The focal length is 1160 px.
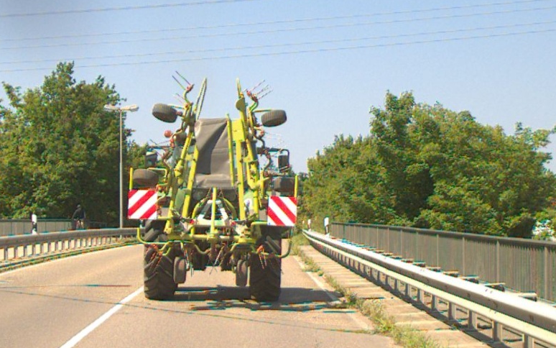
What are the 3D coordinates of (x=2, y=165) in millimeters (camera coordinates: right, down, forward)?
(-15388, -426, 64314)

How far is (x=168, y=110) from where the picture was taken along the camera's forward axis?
17662mm

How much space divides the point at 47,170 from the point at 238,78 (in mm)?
49879

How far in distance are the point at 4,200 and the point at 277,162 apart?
49170mm

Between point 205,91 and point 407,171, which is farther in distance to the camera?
point 407,171

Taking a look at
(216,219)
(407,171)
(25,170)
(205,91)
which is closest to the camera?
(216,219)

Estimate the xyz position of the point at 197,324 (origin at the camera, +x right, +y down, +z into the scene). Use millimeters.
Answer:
(-1069, 1905, 15309)

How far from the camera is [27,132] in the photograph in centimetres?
7266

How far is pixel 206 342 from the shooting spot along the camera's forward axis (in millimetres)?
13353

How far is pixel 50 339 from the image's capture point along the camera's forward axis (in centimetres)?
1337

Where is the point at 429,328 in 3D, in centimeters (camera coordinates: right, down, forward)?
(187, 181, 1430)

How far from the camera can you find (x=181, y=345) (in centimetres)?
1300

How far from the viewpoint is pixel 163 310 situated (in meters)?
17.4

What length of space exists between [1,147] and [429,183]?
34.0 m

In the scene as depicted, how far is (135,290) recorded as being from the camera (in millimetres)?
21388

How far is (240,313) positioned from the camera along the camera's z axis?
17139mm

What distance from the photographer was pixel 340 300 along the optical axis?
19787mm

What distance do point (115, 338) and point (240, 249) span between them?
161 inches

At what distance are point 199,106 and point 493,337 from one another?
257 inches

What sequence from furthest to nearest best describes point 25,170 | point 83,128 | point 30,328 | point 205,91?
point 83,128
point 25,170
point 205,91
point 30,328

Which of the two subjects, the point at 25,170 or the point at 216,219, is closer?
the point at 216,219

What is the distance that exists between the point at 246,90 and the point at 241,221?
1892 mm

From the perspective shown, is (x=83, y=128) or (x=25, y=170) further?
(x=83, y=128)
